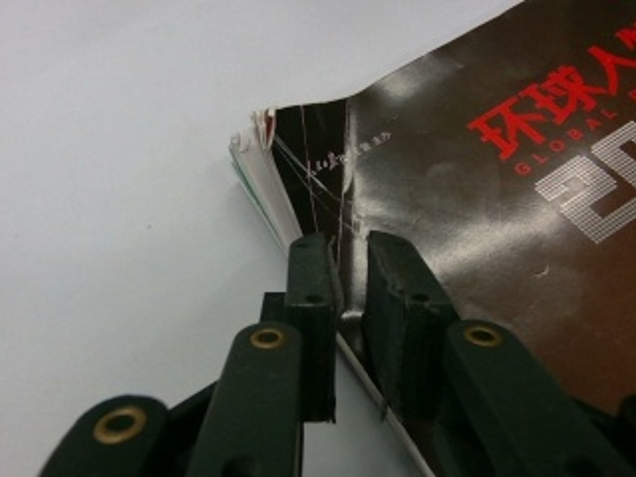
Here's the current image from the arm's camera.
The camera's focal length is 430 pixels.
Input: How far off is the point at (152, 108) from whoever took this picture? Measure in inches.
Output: 6.3 inches
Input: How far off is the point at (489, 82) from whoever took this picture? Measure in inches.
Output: 5.5 inches
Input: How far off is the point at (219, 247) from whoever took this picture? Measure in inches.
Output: 5.1 inches
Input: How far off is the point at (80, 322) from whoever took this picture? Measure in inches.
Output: 4.9 inches
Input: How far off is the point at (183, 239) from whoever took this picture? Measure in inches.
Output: 5.2 inches
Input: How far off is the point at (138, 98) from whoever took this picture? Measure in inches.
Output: 6.4 inches
